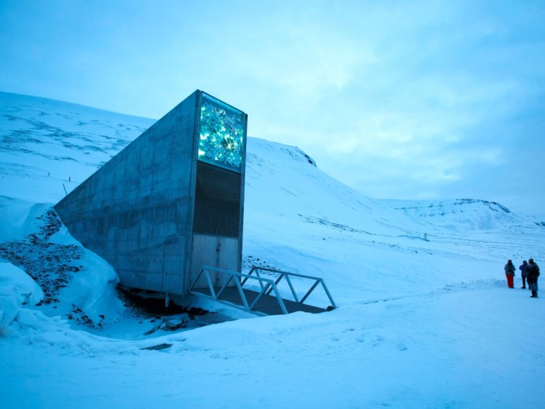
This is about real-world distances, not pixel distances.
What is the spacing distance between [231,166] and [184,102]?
2653 mm

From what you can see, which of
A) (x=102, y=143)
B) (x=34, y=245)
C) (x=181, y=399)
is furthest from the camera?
(x=102, y=143)

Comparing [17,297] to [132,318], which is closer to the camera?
[17,297]

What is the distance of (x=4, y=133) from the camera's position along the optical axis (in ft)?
132

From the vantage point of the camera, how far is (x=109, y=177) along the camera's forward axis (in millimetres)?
14800

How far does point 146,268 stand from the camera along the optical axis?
1156cm

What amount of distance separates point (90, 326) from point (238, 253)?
4.96m

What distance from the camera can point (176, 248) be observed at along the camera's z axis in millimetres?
10192

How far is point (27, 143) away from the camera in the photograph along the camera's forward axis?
38684mm

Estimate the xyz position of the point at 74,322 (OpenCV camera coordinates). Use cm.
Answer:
(-573, 342, 940)

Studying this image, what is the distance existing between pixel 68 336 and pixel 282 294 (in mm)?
7382

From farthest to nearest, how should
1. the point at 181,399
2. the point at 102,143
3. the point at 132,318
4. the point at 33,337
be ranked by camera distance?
the point at 102,143
the point at 132,318
the point at 33,337
the point at 181,399

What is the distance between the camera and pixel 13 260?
11.4 meters

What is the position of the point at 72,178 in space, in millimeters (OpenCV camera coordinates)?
(-18279, -2349, 29640)

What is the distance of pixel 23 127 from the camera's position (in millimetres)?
45285

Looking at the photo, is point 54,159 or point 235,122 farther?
point 54,159

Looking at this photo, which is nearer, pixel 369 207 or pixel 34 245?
pixel 34 245

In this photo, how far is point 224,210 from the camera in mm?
11121

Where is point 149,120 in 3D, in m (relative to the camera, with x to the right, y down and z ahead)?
(-27.75, -18.86, 72.28)

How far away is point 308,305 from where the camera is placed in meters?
9.14

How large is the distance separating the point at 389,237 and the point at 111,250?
31.2 metres

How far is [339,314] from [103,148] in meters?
46.8

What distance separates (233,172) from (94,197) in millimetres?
8379
